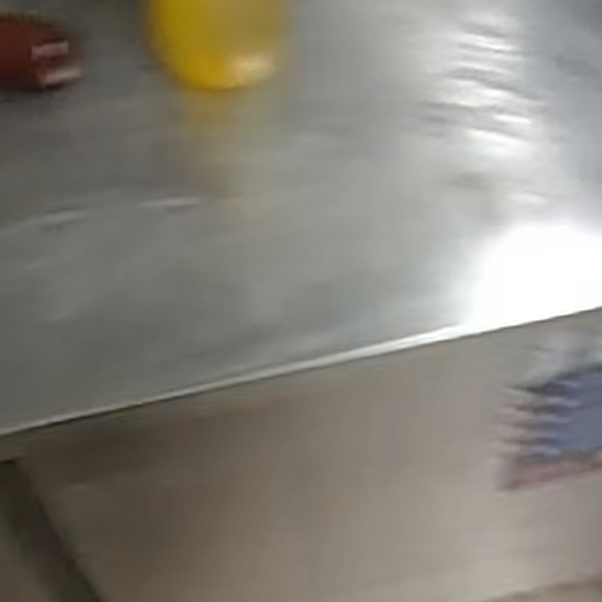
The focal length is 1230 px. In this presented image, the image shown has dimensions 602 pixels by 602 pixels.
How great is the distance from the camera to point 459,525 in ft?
4.699

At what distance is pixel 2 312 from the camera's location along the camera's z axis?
2.287 feet

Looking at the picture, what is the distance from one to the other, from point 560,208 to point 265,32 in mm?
212

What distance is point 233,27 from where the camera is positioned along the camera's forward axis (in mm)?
739

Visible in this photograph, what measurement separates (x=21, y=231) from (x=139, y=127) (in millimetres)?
97

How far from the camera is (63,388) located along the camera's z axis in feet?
2.222

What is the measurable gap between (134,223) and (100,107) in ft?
0.313

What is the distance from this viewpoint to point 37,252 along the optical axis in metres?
0.710

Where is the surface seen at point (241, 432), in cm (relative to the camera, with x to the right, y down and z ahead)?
(-6.9, 15.0, 143.8)

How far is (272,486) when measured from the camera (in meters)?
1.441

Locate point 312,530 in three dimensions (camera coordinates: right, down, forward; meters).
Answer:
(0.013, 0.262, 1.445)

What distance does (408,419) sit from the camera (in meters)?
1.438

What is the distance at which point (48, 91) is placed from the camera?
763 millimetres

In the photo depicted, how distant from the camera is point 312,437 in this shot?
144.2 cm

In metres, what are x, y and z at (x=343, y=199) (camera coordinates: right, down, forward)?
(0.026, -0.065, 0.781)
